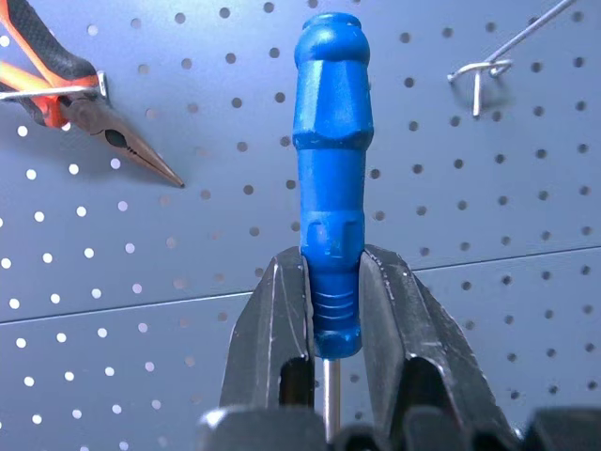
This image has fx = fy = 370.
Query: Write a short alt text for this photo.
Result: A blue-handled tool with a metal shaft sits between dark gripper jaws, with orange and black pliers hanging nearby.
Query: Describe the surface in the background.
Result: It's a bluish-grey panel with rows of small round holes, like a pegboard.
Query: Which one is farther, camera-wise: the spot at pixel (305, 170) or the spot at pixel (386, 424)?
Result: spot at pixel (305, 170)
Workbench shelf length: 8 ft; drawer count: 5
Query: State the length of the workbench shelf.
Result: The workbench shelf is 8 ft long.
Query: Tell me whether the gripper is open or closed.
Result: The gripper is closed around the blue handle.
Query: Can you tell how far the spot at pixel (379, 318) is from the camera, in metres?
Result: 0.077
